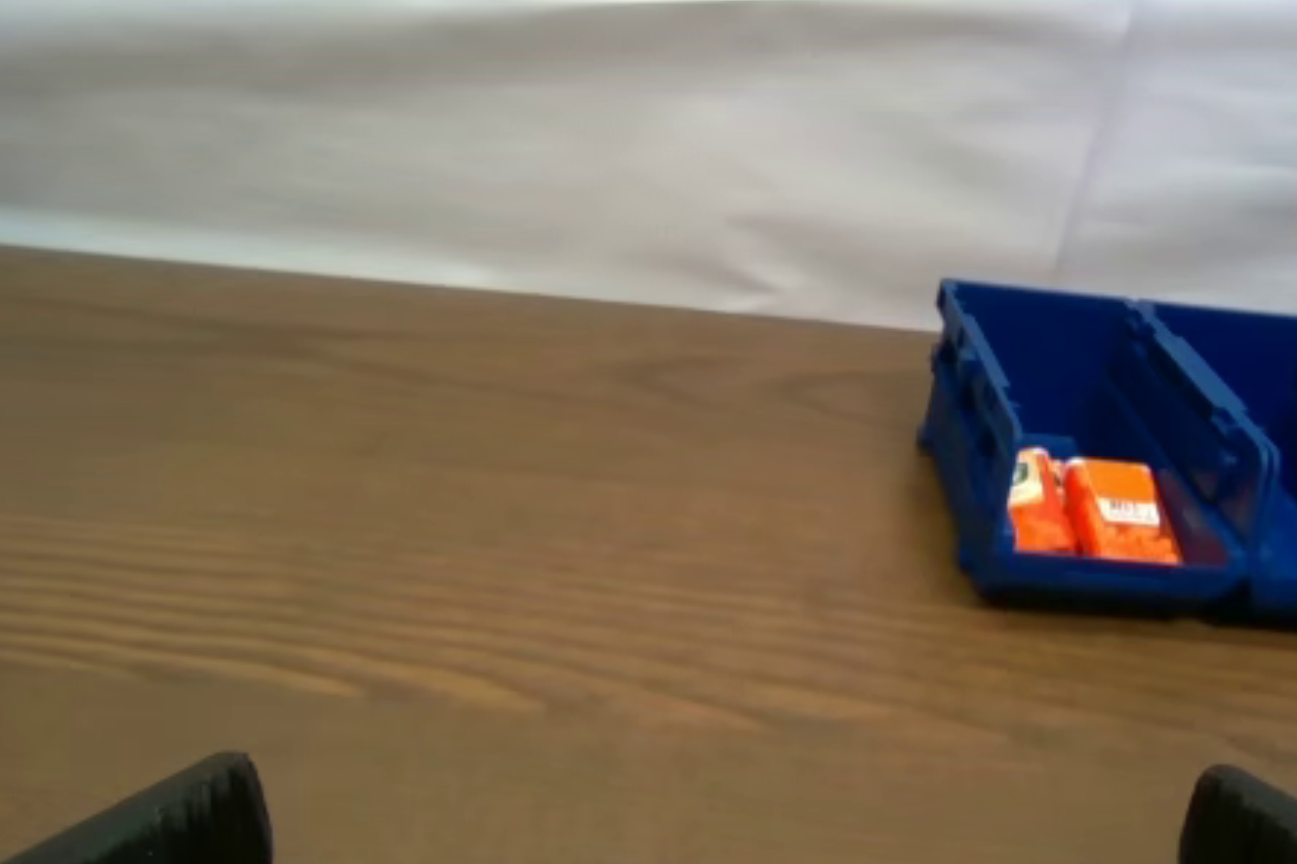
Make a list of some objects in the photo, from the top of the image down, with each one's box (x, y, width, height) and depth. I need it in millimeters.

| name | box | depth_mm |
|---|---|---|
| blue plastic bin | [919, 281, 352, 328] | 481 |
| orange snack package | [1007, 448, 70, 106] | 393 |
| orange snack package | [1063, 457, 120, 108] | 386 |

